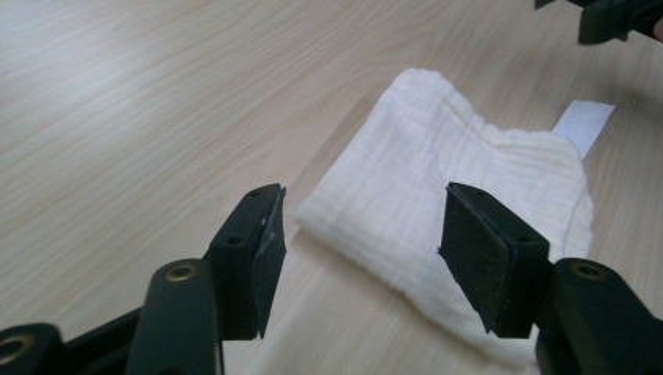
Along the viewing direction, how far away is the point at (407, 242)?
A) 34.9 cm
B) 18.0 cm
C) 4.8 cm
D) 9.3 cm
B)
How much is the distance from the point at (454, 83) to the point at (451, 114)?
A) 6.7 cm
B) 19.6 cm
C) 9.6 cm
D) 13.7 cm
A)
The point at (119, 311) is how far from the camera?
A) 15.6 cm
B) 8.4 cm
A)
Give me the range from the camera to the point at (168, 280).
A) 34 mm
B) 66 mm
B)
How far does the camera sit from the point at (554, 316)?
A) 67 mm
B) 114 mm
A)
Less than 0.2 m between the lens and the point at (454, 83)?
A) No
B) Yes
A)
